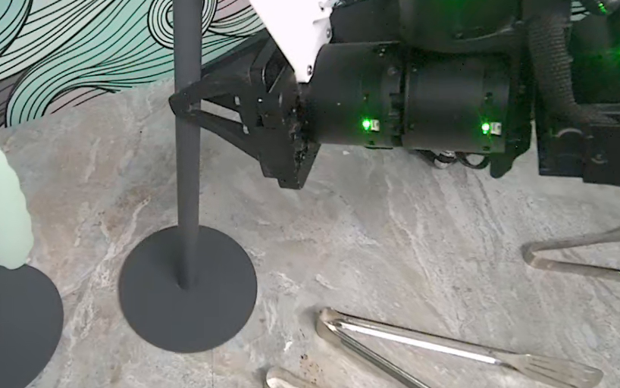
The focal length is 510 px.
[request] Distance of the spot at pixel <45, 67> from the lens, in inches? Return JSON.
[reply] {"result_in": 24.6}
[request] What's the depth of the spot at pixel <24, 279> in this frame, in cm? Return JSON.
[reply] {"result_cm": 48.2}
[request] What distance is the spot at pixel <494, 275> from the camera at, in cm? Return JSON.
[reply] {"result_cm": 59.9}
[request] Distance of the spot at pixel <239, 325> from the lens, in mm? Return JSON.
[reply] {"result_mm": 500}
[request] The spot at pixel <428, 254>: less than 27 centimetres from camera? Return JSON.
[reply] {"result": false}
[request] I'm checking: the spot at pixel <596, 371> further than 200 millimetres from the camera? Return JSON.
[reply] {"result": true}
